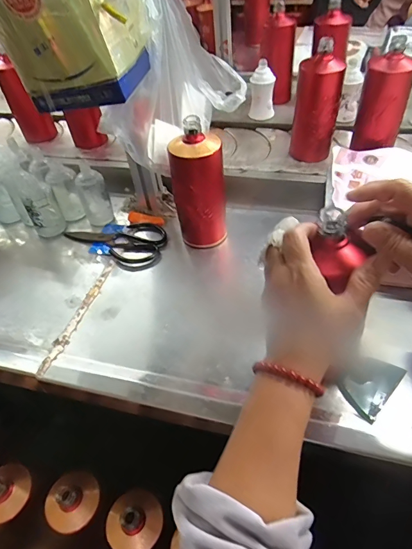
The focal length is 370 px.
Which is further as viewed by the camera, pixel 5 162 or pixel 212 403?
pixel 5 162

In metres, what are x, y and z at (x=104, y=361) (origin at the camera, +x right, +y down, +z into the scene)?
(-0.138, 0.118, 0.499)

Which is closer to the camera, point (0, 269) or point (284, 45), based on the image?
point (0, 269)

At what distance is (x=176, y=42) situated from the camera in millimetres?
533

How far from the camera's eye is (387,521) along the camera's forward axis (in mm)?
427

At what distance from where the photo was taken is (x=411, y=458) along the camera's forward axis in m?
0.378

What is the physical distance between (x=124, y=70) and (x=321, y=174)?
43.8cm

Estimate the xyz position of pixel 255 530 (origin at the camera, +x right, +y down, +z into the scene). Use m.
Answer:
(0.034, 0.176, 0.253)

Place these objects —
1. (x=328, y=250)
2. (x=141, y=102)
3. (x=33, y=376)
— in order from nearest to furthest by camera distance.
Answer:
(x=328, y=250), (x=33, y=376), (x=141, y=102)

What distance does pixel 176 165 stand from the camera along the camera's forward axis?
0.550 m

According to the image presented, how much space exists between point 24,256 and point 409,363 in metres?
0.657

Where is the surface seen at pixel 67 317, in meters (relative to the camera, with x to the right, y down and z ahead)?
(-0.211, 0.065, 0.560)

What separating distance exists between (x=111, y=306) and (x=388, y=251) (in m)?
0.409

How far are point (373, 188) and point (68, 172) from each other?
22.95 inches

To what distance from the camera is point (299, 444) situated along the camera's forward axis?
0.292 metres

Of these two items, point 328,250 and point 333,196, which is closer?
point 328,250

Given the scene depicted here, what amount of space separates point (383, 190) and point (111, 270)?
1.488 ft

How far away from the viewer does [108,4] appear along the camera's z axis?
0.387 metres

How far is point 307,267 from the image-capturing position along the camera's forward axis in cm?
31.3

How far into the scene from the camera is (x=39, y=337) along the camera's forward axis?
53.6 centimetres

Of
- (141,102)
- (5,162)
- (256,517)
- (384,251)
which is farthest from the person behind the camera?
(5,162)

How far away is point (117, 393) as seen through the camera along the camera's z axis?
1.511ft

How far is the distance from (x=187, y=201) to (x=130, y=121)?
0.145 m
